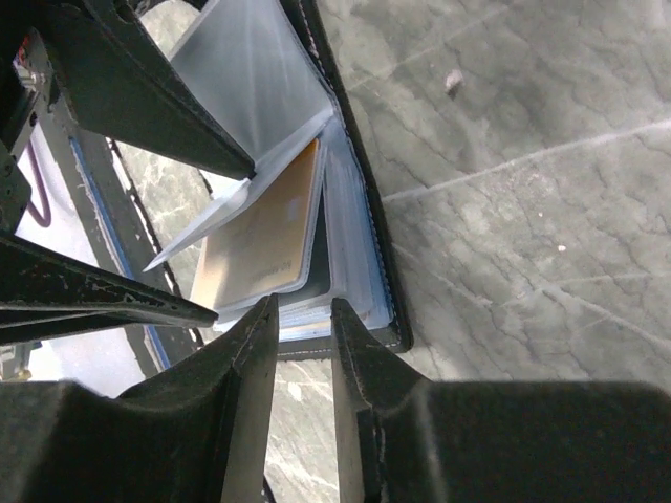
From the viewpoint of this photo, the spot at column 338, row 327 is 11.2cm away.
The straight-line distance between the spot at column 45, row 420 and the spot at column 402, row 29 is 14.2cm.
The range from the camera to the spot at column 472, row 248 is 14.0cm.
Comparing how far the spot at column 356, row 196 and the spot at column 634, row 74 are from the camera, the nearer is the spot at column 634, row 74.
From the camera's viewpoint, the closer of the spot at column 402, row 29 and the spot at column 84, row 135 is the spot at column 402, row 29.
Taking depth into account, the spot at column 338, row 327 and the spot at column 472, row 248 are 5.4cm apart.
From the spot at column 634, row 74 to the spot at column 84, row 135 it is 38.1cm.
